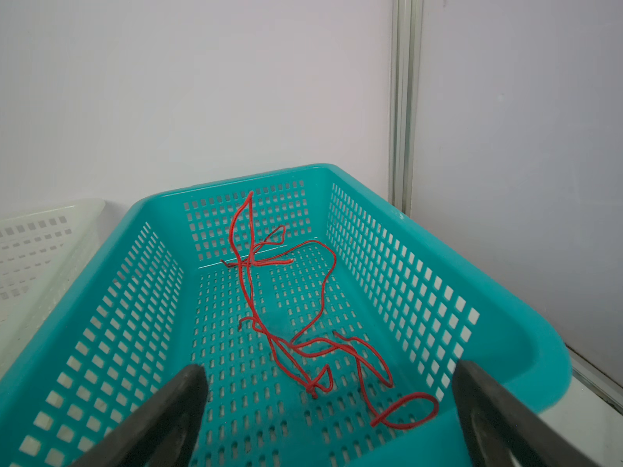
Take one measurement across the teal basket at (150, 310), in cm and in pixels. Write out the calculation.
Actual span ≈ 27.9 cm
Edge pixels: (49, 316), (539, 316)
Span in pixels = 539 − 49 = 490 px
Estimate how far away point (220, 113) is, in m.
0.36
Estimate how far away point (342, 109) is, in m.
0.41
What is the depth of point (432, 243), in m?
0.20
